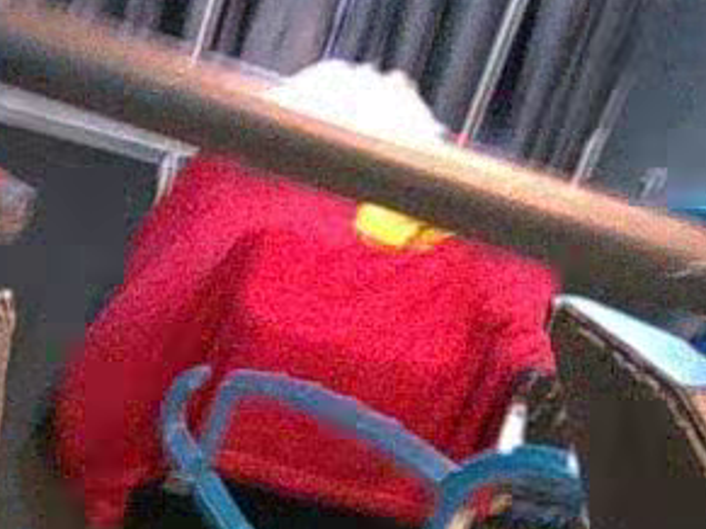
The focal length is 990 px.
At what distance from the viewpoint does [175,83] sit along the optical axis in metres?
0.238

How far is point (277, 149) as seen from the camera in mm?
246

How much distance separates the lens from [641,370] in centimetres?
9.4

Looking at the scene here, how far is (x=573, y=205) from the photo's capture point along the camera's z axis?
0.256 m

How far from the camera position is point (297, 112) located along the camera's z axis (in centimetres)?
24.5

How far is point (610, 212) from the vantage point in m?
0.258
